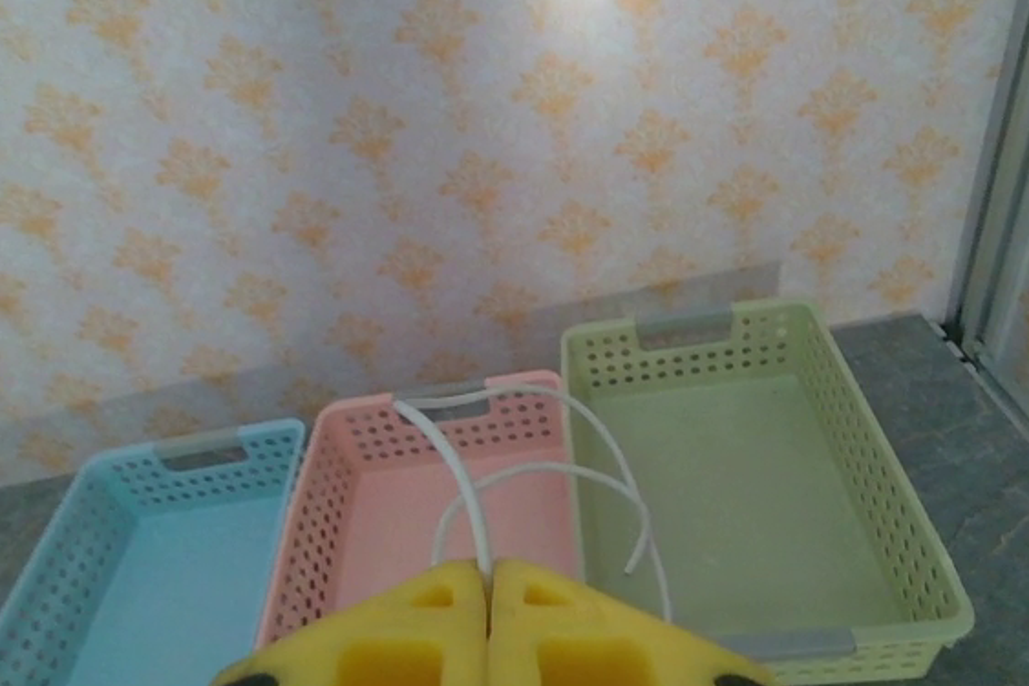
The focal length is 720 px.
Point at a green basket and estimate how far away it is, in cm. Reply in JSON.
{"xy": [805, 557], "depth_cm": 50.2}
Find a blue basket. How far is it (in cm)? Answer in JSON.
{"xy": [139, 593], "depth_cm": 60.4}
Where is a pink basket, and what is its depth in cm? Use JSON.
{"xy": [373, 493], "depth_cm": 63.3}
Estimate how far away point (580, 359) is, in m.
0.63
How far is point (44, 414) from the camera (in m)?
0.70
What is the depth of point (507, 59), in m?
0.51
